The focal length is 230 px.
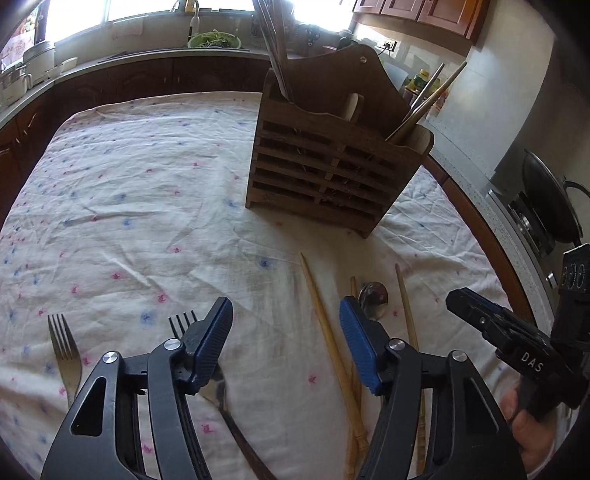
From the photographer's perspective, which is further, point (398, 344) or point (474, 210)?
point (474, 210)

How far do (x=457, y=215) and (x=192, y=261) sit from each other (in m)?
0.463

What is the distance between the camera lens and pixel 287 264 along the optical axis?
20.2 cm

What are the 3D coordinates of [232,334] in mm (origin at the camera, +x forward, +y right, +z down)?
(153, -37, 66)

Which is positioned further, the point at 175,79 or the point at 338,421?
the point at 175,79

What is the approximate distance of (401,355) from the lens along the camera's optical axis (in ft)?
0.223

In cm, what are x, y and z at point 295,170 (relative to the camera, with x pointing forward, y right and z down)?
(19.5, 1.1, -6.4)

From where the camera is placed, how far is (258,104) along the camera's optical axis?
1.270ft

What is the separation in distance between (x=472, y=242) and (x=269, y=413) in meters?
0.425

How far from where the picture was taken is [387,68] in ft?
2.286

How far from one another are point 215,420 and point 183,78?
4.016ft

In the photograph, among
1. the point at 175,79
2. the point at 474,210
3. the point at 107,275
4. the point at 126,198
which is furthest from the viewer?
the point at 175,79

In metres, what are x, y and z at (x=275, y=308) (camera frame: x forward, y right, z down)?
(0.174, -0.007, 0.051)

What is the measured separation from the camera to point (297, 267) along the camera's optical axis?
202mm

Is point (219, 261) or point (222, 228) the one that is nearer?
point (219, 261)

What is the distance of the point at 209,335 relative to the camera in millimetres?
85

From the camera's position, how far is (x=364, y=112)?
192 mm

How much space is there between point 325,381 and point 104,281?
193 millimetres

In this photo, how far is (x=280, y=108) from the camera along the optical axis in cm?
15.1

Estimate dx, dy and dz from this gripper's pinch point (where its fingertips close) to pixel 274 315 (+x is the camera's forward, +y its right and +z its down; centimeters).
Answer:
(3.9, -0.7, 2.2)

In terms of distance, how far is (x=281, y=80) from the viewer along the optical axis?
13.7 centimetres

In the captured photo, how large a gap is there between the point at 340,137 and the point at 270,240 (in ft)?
0.365

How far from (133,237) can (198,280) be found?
7.9cm

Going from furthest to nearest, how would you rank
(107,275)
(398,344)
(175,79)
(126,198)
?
(175,79) → (126,198) → (107,275) → (398,344)

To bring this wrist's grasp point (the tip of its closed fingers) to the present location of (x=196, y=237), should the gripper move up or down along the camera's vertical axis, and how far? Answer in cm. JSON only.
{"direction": "up", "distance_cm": 3.9}

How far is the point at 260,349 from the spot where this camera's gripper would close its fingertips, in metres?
0.050

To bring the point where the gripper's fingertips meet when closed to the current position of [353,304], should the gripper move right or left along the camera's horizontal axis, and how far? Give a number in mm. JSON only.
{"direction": "right", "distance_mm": 35}
